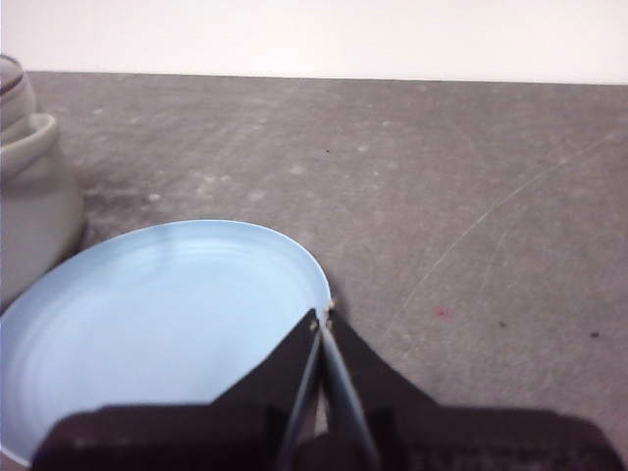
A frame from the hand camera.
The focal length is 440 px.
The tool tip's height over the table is 11.5 centimetres.
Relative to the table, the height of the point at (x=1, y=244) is 6.5 centimetres.
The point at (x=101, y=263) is 1.8 centimetres above the table.
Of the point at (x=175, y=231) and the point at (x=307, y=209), the point at (x=175, y=231) is higher.
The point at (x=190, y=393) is 0.0 centimetres above the table.
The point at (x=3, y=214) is 8.1 centimetres above the table.
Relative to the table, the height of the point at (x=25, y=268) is 4.1 centimetres.
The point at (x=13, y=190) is 9.2 centimetres above the table.
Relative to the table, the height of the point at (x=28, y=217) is 7.0 centimetres.
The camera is 21.4 centimetres above the table.
